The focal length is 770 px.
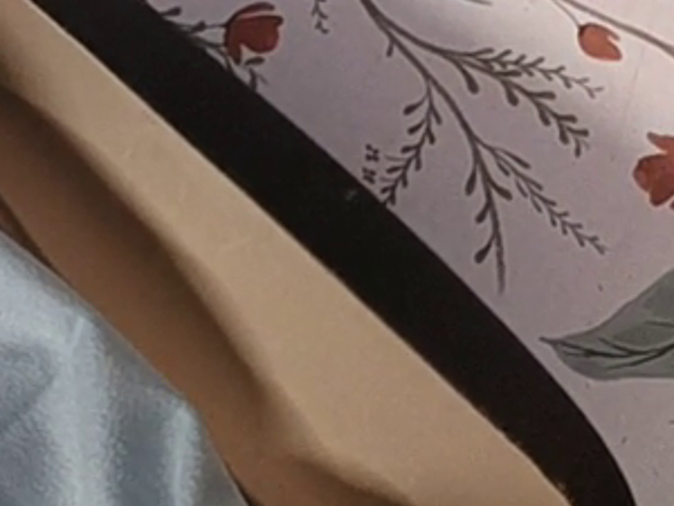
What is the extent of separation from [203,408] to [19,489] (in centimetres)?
3.2

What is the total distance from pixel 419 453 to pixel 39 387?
5.7cm

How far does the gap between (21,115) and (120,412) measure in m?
0.057

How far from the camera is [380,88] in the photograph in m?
0.129

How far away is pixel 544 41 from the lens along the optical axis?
0.122 m

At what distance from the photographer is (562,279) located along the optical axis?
0.116 meters

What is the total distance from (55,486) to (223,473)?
0.025m

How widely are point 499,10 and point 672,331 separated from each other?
2.37 inches

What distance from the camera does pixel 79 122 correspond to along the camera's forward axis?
0.117 m

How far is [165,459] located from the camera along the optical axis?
4.18 inches

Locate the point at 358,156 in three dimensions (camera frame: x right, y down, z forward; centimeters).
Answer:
(0.4, -1.6, 12.8)

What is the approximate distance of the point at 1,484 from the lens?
0.103 metres

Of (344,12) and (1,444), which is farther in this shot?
(344,12)

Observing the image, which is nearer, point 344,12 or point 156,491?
point 156,491

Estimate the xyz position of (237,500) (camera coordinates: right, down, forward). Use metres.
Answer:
(-0.014, 0.035, 0.104)

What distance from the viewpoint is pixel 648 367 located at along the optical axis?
0.111 m

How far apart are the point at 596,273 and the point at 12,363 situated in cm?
9.2

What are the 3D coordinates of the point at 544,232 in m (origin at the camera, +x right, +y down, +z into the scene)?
(0.033, -0.003, 0.118)

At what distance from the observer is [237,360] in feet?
0.374

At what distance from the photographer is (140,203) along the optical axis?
0.117 meters
